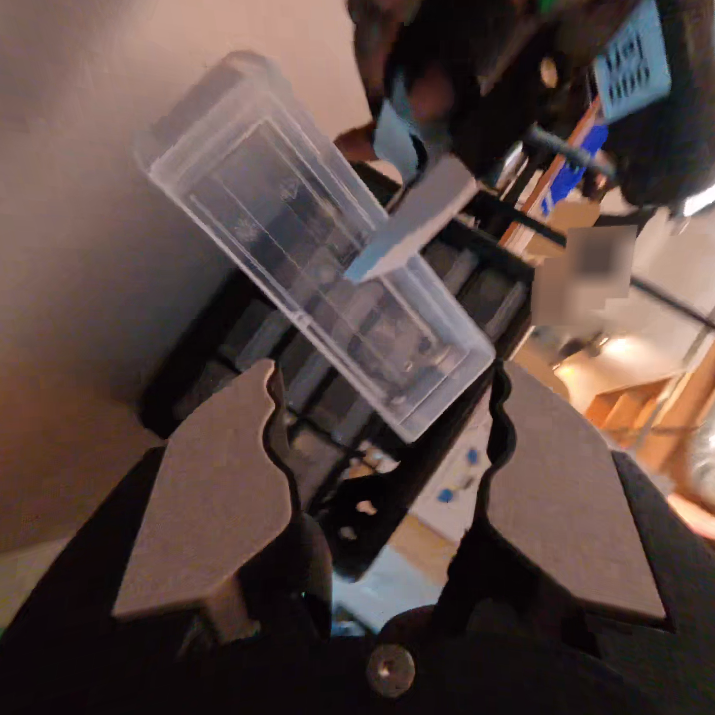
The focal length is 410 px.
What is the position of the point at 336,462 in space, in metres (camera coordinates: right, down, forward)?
(-0.013, 0.080, 0.298)

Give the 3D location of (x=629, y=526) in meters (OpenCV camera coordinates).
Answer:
(0.049, 0.031, 0.067)

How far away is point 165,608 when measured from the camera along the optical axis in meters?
0.060

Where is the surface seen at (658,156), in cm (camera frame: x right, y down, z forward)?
(13.6, -8.8, 18.0)

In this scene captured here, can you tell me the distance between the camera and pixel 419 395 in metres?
0.196

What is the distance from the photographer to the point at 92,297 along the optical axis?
0.243 m

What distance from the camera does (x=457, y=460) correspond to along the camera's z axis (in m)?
0.621

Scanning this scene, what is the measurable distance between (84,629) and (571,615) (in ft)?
0.230

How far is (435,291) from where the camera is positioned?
18.0 centimetres

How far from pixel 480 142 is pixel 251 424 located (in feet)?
0.386

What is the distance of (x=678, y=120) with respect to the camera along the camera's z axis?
16.6cm

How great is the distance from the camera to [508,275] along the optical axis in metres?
0.308

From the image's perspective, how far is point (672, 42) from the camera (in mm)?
159

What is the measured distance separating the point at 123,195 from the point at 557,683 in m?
0.258

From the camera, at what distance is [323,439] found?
0.307 metres
